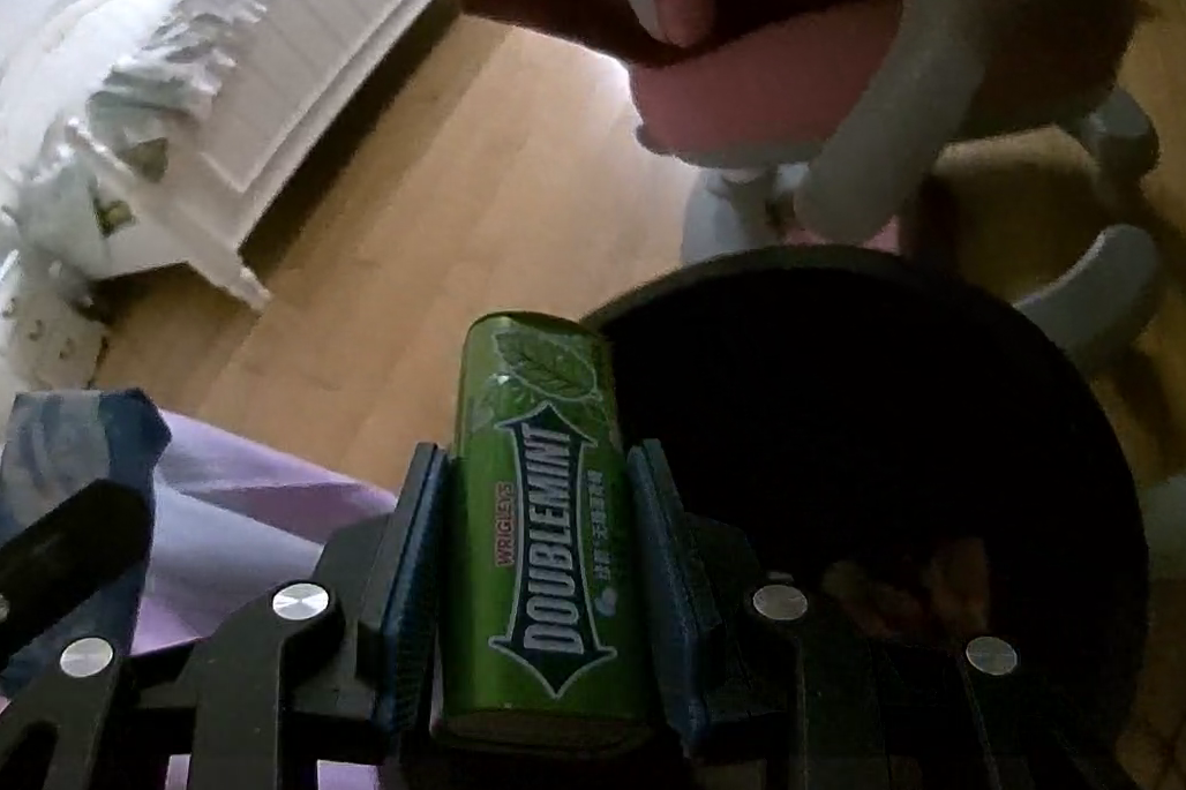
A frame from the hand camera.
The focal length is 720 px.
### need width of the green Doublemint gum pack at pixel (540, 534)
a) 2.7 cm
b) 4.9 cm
a

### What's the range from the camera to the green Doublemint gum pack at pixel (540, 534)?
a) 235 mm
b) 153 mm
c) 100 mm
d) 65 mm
c

